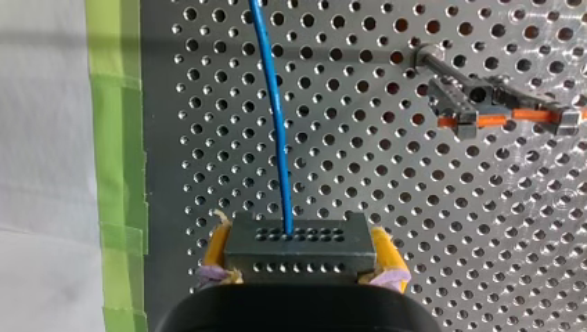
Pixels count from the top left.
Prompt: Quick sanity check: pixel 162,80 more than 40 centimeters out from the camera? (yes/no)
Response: no

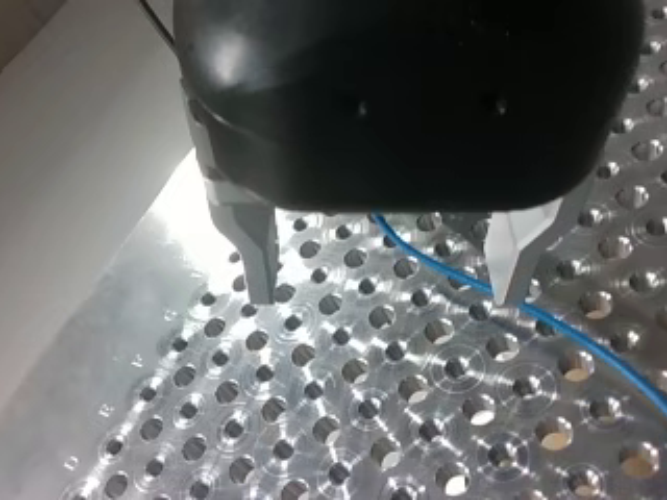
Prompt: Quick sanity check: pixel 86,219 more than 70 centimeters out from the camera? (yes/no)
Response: yes

